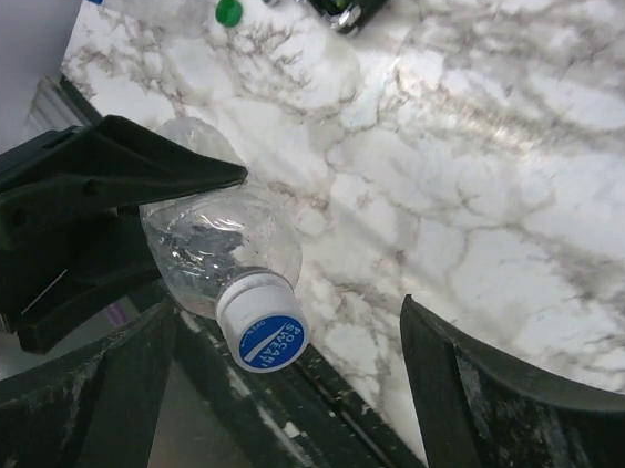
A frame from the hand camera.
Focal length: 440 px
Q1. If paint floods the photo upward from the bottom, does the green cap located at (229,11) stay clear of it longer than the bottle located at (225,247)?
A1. Yes.

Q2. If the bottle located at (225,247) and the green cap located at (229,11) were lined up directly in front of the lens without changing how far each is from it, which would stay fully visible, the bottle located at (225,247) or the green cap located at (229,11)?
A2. The bottle.

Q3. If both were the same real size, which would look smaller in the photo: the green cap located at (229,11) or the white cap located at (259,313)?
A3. The green cap.

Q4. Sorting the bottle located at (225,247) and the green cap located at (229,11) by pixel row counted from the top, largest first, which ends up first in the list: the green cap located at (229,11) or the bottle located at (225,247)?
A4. The bottle.

